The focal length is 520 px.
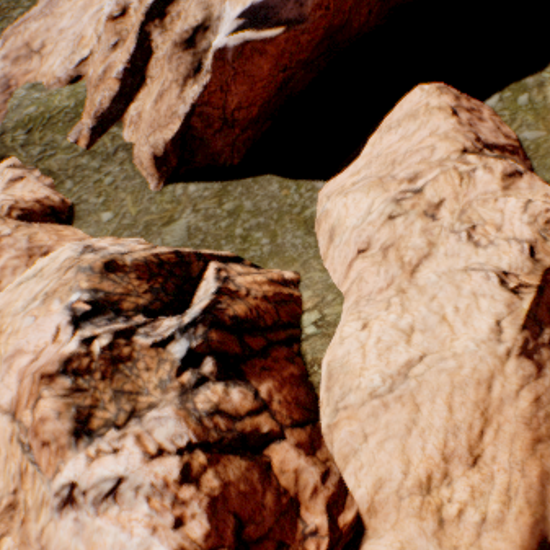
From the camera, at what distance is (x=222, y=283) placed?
1943 centimetres

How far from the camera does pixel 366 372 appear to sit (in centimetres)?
1614

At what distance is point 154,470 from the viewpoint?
14278mm

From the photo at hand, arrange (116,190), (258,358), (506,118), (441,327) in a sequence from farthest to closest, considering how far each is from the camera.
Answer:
(116,190)
(506,118)
(258,358)
(441,327)

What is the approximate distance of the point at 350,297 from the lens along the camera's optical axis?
64.6 feet

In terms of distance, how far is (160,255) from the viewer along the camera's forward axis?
20427 millimetres

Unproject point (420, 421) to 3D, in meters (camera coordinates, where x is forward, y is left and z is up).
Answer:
(14.58, -4.25, -4.29)

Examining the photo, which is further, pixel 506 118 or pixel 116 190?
pixel 116 190

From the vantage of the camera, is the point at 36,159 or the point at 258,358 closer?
the point at 258,358

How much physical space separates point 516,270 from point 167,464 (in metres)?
11.9

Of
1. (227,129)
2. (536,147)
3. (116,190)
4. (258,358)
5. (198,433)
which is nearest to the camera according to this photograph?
(198,433)

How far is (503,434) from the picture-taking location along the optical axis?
45.5 ft

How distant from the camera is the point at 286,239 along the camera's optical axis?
24445 millimetres

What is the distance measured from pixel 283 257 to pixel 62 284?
9.16 m

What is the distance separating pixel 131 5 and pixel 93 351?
27.7m

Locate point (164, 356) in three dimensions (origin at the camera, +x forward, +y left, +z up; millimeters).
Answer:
(16404, 3275, -2534)

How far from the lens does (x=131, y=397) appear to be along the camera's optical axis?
628 inches

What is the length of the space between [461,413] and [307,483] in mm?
4890

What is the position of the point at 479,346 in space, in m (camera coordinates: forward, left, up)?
(15.20, -6.26, -2.22)

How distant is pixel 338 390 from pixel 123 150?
72.5ft

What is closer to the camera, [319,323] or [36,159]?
[319,323]

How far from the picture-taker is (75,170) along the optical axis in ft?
107

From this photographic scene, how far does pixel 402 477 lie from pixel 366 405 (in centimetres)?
237
